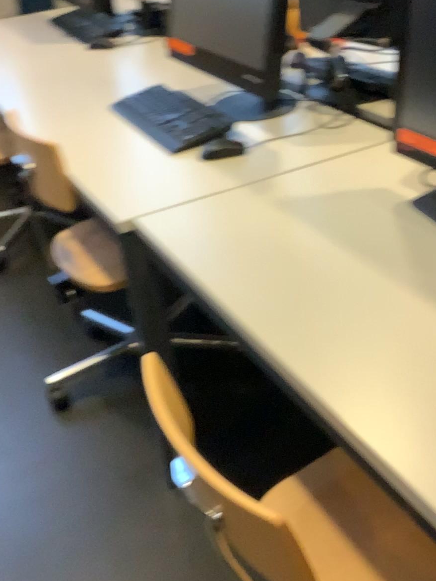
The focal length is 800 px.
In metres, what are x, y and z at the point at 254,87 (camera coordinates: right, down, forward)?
(0.09, -0.51, 1.98)

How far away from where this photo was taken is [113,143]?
194 centimetres

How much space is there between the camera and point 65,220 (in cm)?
325

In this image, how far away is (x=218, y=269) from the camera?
1377 mm

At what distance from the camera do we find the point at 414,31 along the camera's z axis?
1.41 meters

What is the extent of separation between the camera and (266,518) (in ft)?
2.88

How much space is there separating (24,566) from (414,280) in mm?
1103

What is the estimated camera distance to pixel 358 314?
3.98 feet

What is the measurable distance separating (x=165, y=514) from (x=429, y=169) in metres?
0.98

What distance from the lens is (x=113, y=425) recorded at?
2191 millimetres

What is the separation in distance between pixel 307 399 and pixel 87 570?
922 mm

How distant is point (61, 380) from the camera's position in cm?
231

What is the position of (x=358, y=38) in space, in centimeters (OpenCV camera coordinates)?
(37, -67, 207)

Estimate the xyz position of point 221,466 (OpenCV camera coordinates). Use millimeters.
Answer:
(9, 403, 1857)

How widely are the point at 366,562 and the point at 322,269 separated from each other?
0.46m

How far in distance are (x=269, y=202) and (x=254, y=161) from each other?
216mm

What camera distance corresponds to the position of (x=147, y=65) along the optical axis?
2495 millimetres
